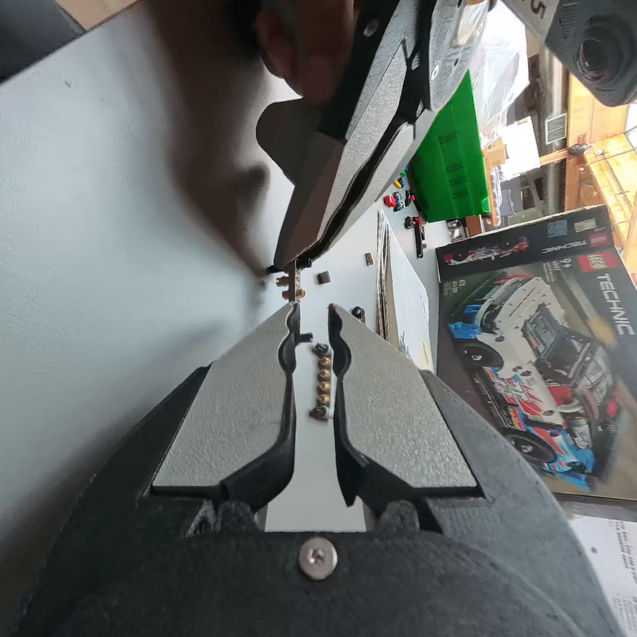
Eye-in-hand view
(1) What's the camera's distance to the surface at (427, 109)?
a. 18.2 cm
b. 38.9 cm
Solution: a.
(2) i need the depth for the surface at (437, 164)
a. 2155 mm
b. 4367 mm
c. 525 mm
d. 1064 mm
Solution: c.
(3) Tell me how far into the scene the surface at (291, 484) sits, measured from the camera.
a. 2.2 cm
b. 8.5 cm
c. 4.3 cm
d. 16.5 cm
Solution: d.
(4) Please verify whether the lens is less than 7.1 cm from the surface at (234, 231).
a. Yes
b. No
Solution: b.
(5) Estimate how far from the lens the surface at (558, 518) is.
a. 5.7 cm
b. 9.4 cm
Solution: a.
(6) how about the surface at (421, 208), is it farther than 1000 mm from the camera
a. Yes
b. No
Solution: b.
